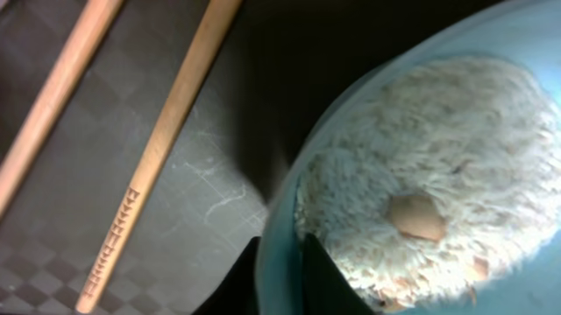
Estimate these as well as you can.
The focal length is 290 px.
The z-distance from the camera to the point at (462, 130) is 9 cm.
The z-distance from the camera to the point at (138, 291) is 13 cm.
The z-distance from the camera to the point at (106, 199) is 11 cm.
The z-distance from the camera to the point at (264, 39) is 9 cm.
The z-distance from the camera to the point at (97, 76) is 9 cm.
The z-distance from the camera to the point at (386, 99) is 8 cm.
